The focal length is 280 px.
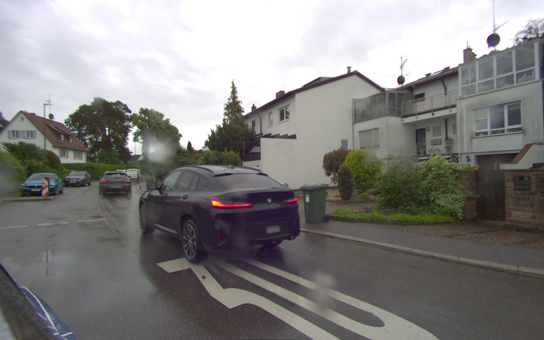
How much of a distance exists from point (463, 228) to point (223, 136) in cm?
1947

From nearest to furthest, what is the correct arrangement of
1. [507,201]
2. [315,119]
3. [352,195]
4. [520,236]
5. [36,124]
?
[520,236] → [507,201] → [352,195] → [315,119] → [36,124]

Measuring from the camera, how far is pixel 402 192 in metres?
8.73

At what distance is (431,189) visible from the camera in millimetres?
8887

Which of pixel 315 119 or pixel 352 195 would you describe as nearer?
pixel 352 195

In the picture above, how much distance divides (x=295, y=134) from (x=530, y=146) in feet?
44.6

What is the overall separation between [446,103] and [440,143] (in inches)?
109

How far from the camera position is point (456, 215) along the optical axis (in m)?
8.22

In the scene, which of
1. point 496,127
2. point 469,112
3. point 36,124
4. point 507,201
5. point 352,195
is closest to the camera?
point 507,201

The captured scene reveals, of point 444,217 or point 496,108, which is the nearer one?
point 444,217

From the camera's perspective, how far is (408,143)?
22.5 meters

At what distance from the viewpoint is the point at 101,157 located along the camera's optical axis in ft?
223

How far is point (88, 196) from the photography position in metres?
19.3

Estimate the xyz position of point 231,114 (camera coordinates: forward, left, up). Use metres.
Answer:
(27.48, 3.53, 5.20)

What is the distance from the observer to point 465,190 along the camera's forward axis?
26.8ft

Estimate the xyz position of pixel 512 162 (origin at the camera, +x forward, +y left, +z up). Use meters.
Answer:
(12.07, -10.44, 0.29)

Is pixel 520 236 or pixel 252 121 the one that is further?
pixel 252 121

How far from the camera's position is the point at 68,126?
63548 millimetres

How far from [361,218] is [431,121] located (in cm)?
1747

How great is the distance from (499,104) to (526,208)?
11.0 meters

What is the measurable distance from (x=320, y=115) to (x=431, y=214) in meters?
15.8

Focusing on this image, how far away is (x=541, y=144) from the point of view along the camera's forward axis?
43.0ft

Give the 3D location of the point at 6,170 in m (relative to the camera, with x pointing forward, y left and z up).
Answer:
(17.39, 16.08, -0.09)
